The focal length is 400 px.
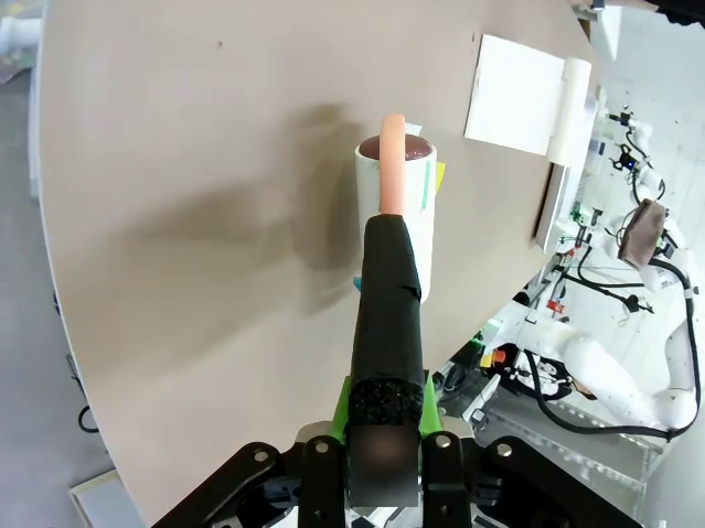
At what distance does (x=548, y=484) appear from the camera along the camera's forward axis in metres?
0.078

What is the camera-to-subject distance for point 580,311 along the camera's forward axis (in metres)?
3.522

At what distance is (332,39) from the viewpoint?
19.5cm

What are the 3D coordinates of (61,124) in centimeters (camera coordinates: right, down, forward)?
(-10.6, -5.1, 11.2)

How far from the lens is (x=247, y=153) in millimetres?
186

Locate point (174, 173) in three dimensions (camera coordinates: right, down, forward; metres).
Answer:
(-0.077, -0.040, 0.160)

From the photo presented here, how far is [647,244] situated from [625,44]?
3192mm

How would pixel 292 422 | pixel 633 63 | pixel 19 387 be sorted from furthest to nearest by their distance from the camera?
pixel 633 63, pixel 19 387, pixel 292 422

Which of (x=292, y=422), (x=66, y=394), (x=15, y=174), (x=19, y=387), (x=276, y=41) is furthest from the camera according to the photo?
(x=66, y=394)

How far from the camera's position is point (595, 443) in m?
3.366

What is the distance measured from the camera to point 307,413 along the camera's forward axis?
32.3 cm

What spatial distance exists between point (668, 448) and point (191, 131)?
4.901 meters

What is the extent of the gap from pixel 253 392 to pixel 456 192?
267 millimetres

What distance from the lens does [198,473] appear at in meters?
0.239

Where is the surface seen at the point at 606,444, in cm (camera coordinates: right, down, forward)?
(270.7, 192.1, 334.8)

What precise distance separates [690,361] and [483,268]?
2.663ft

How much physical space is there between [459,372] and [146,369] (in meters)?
1.142

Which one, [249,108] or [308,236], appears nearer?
[249,108]

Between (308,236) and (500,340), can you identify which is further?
(500,340)

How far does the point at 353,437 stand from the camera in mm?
105

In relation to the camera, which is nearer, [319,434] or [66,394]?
[319,434]

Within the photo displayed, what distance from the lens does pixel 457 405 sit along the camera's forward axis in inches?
48.82

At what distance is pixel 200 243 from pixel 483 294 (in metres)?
0.513
